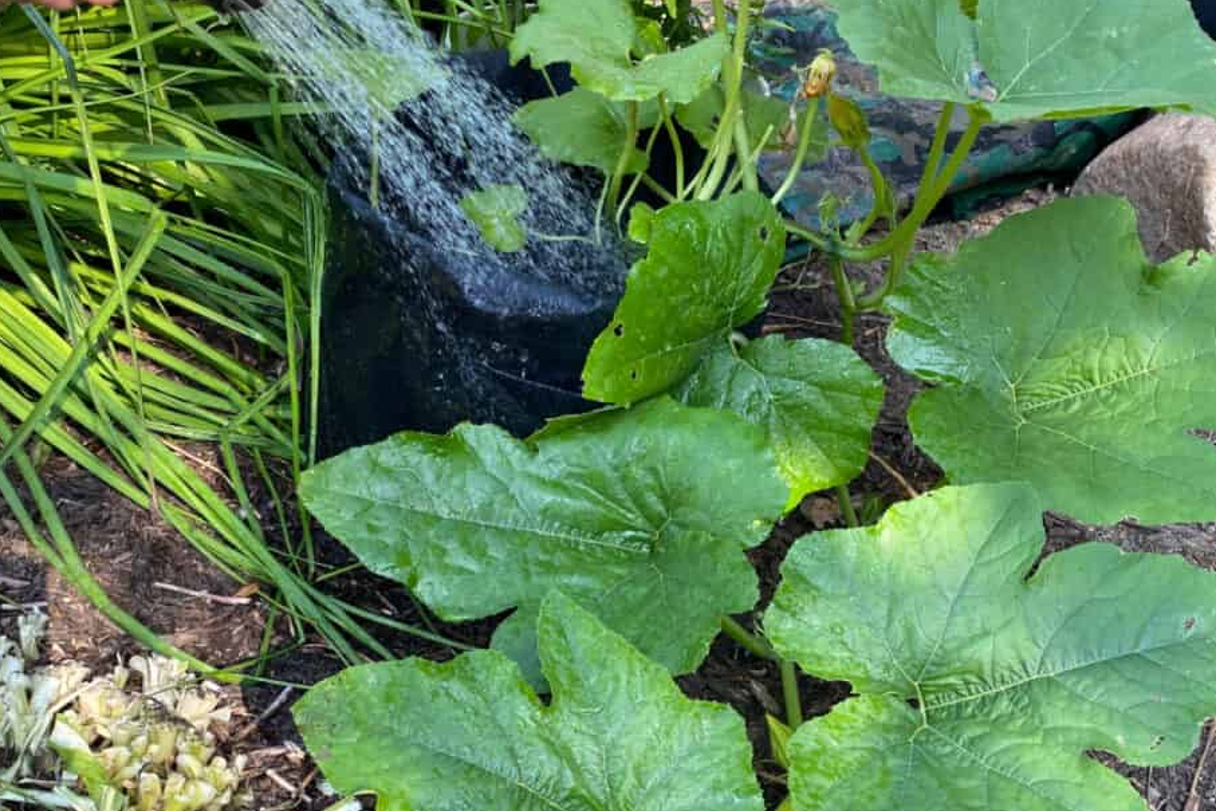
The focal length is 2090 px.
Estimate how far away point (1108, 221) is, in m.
1.40
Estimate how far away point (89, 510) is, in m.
1.51
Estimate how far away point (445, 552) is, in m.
1.30
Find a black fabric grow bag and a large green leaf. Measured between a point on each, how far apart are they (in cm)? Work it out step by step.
Black fabric grow bag: pixel (444, 322), depth ≈ 142.9 cm
Large green leaf: pixel (1003, 681), depth ≈ 122.4 cm
Difference in the image plane ≈ 40.6 cm
Depth difference = 142.9 - 122.4 = 20.5 cm
Total distance = √(difference in the image plane² + depth difference²) = √(40.6² + 20.5²) = 45.5 cm
